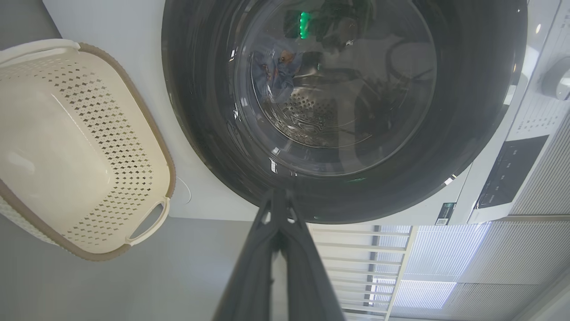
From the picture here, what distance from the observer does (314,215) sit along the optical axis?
39.8 centimetres

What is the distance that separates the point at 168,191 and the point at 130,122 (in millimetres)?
147

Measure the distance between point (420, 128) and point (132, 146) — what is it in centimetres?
50.6

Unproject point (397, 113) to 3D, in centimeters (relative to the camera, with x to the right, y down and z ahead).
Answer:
(17.0, -6.3, 32.7)

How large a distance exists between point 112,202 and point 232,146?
0.275m

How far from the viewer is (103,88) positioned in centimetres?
35.8

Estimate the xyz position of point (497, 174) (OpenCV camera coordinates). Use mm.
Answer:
(340, 29, 337)

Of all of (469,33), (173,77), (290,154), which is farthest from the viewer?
(290,154)

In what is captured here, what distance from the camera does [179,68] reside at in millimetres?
305

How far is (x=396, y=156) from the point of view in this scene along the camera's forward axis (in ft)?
1.103

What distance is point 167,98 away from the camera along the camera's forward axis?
376mm

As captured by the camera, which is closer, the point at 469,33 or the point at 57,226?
the point at 469,33

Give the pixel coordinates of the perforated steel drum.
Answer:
(307, 107)

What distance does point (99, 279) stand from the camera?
40.5 centimetres

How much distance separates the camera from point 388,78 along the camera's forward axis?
0.313 metres

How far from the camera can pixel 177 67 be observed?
1.002 feet

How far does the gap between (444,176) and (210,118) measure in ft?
1.176
